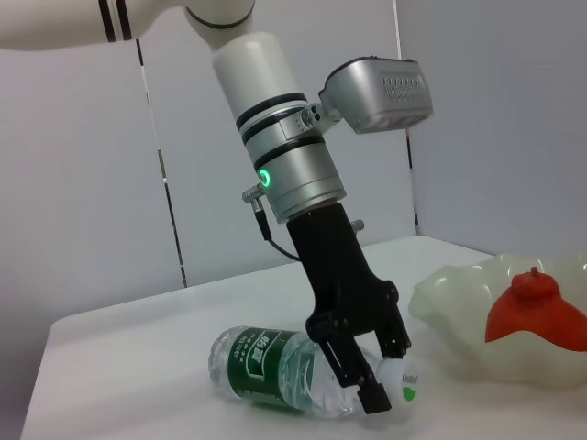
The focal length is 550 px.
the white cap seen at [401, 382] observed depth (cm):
37.8
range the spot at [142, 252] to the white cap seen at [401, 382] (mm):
566
